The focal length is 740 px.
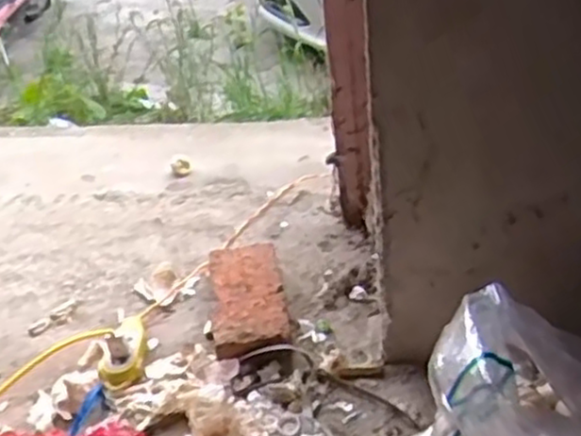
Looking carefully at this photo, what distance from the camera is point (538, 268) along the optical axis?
94.6cm

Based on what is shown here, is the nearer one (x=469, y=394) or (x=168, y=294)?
(x=469, y=394)

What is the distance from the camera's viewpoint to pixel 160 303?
1.189 metres

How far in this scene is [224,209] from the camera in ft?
4.491

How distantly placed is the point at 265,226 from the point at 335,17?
40.5 cm

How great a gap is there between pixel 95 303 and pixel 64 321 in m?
0.055

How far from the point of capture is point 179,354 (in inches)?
43.18

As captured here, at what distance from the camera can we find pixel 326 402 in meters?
1.012

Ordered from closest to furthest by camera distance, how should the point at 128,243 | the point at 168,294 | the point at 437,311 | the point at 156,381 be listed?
the point at 437,311 < the point at 156,381 < the point at 168,294 < the point at 128,243

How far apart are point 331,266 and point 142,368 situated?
342 millimetres

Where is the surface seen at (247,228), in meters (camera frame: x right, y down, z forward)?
(-0.076, 0.019, 1.315)

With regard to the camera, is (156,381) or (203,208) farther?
(203,208)

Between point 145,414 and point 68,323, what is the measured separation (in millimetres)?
253

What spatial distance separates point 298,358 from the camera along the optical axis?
1.067m

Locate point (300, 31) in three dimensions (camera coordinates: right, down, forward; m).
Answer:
(0.034, -0.630, 2.508)

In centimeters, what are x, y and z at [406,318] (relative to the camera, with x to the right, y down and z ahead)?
(15.3, 13.2, 96.9)

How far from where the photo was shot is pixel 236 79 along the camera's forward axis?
241.6 cm

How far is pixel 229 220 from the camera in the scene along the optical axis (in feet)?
4.418

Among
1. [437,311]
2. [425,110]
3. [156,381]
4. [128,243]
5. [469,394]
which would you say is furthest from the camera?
[128,243]

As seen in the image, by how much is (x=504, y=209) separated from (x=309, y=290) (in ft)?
1.351

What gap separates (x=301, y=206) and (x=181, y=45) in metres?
1.231

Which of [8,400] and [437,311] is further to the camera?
[8,400]

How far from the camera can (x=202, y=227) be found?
1342 millimetres
